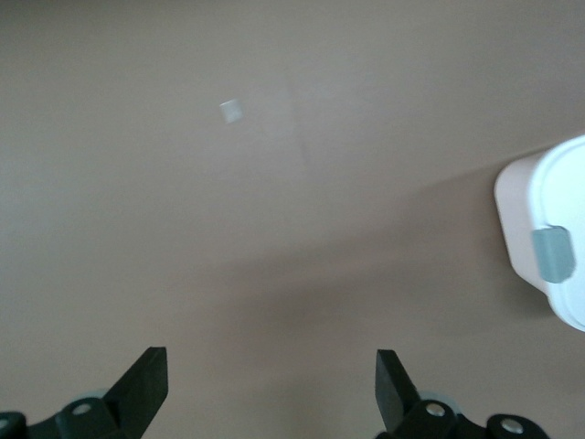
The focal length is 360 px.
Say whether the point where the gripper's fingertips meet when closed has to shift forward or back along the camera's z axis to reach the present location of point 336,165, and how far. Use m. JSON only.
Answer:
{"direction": "forward", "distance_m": 0.378}

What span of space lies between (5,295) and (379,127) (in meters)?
0.67

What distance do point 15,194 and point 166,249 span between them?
0.26m

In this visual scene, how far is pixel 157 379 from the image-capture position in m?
0.14

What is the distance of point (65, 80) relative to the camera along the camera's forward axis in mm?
528

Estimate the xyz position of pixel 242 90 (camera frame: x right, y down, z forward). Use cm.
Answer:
(-7.8, -19.8, 52.5)

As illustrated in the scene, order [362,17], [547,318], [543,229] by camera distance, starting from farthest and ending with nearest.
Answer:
[547,318] > [362,17] > [543,229]

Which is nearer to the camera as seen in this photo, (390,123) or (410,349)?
(390,123)

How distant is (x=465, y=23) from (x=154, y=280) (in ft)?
2.02

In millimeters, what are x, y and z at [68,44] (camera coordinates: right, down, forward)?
(-336, -264, 518)

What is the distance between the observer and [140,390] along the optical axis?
12.5 centimetres

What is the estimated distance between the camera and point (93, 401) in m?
0.11

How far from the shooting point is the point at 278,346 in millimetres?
599

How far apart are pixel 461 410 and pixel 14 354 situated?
30.74 inches

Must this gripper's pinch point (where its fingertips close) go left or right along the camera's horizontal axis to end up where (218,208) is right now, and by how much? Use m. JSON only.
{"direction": "left", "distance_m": 0.110}

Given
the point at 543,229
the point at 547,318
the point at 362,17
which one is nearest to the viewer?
the point at 543,229

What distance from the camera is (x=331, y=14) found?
1.654 ft

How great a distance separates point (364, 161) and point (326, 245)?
14.3 centimetres

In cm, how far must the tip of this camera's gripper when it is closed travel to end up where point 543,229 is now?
39.6

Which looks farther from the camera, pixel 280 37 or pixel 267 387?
pixel 267 387

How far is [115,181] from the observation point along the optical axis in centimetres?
55.4

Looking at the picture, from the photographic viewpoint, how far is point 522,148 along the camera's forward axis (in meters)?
0.53

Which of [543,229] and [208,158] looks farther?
[208,158]

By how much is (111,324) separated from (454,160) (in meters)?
0.62

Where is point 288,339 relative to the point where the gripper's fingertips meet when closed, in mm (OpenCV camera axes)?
(-1, 134, 433)

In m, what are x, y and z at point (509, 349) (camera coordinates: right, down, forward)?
(0.364, 0.215, 0.596)

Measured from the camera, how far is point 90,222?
1.859ft
